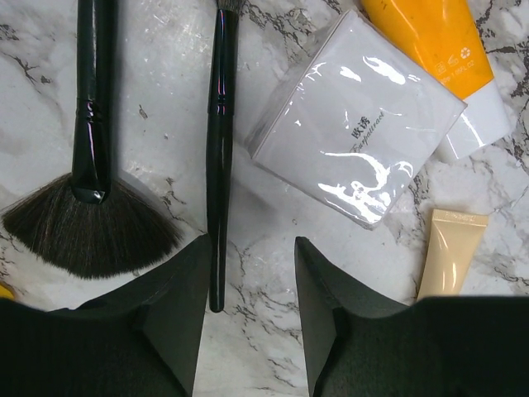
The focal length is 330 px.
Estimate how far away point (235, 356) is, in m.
0.19
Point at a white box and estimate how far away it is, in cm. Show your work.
Position in the image: (355, 141)
Edge pixels: (300, 189), (406, 56)
Apparent size = √((406 - 300)² + (189 - 56)²) = 170 px
True size ≈ 5.6 cm
Distance = focal length × true size / apparent size = 330 × 5.6 / 170 = 10.9 cm
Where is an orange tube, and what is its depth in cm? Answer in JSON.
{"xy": [437, 41], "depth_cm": 13.3}
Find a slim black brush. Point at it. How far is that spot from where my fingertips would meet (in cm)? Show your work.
Where the fingertips would meet: at (252, 243), depth ≈ 14.9 cm
Slim black brush: at (220, 166), depth ≈ 15.0 cm
Forward = object depth - fingertip depth = 15.0 - 14.9 = 0.1 cm
Right of the fingertips ≈ -1.5 cm
Down from the fingertips ≈ -3.5 cm
Distance = √(forward² + right² + down²) = √(0.1² + (-1.5)² + (-3.5)²) = 3.8 cm
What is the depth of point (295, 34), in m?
0.14
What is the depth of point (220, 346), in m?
0.19
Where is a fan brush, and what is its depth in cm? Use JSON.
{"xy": [91, 123], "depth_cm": 13.4}
